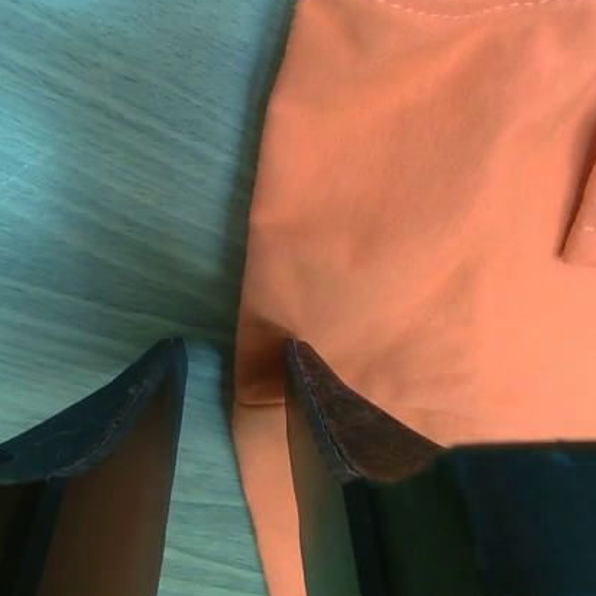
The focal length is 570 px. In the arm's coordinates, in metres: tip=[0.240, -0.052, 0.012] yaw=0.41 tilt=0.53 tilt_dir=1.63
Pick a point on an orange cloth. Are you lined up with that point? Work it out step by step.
Orange cloth: pixel (488, 164)
Going straight down, the gripper lands at: (233, 348)
Gap right in the image ~ 0.064 m
Gap up in the image ~ 0.047 m
Image right, in the arm's axes = (cos(yaw), sin(yaw)) = (cos(0.41), sin(0.41)) = (0.917, 0.399)
Image up, in the arm's axes = (-sin(yaw), cos(yaw)) = (-0.399, 0.917)
Move = gap right * image right + gap up * image up = 0.064 * (0.917, 0.399) + 0.047 * (-0.399, 0.917) = (0.040, 0.069) m
Target = tip + move = (0.240, -0.052) + (0.040, 0.069) = (0.280, 0.017) m
Distance to move = sqrt(0.040**2 + 0.069**2) = 0.080 m
Lined up (within 0.02 m)? 0.080 >= 0.02, so no
